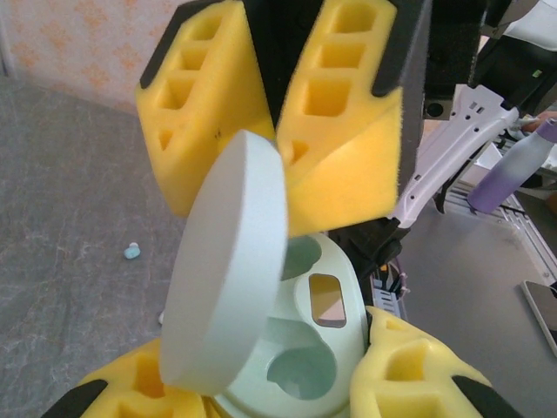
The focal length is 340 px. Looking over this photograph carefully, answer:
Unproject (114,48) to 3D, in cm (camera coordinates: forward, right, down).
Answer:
(68.8, -32.4, -32.7)

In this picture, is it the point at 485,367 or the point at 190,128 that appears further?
the point at 485,367

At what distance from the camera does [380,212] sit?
0.085m

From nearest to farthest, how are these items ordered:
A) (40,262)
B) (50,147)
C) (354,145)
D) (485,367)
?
(354,145)
(40,262)
(485,367)
(50,147)

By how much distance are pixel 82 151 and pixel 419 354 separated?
664mm

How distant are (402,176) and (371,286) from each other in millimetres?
520

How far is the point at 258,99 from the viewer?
0.116m

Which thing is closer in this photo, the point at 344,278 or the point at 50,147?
the point at 344,278

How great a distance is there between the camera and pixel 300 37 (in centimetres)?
12.4

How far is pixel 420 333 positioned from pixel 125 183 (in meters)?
0.585

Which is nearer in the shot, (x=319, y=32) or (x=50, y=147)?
(x=319, y=32)

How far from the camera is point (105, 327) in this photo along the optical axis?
16.15 inches

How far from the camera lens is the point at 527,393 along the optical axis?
0.519 m

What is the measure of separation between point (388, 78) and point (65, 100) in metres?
0.793

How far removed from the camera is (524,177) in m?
0.763

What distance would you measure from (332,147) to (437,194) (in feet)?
2.697

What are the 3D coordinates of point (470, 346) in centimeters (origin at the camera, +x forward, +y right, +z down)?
(55.0, 31.8, 22.1)

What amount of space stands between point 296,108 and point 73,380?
0.416m

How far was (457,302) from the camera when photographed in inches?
24.08

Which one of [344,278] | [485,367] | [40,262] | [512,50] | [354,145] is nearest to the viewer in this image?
[354,145]

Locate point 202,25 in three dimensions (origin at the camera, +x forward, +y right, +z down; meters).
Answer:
(0.104, -0.022, -0.056)

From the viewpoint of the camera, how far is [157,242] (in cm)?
51.7

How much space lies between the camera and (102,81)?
736 mm
